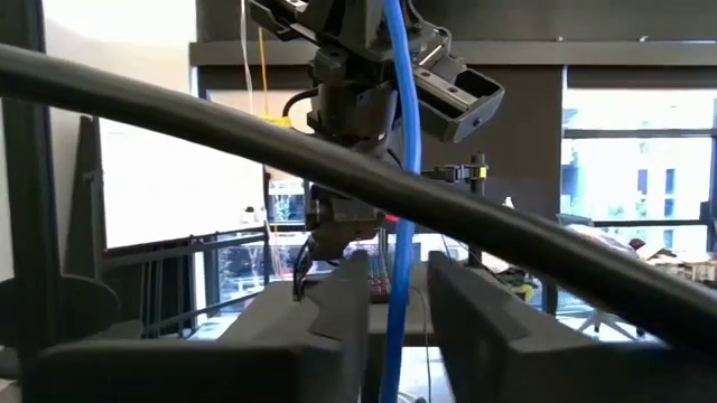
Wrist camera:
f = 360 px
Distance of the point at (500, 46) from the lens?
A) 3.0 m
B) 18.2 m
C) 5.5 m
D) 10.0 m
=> A
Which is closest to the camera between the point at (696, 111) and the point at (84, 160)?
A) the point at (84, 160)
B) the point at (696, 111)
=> A
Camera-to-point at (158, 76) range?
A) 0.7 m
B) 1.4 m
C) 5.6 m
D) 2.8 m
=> D
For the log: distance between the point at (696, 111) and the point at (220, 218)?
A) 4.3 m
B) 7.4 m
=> A
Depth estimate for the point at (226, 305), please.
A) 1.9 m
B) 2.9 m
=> B
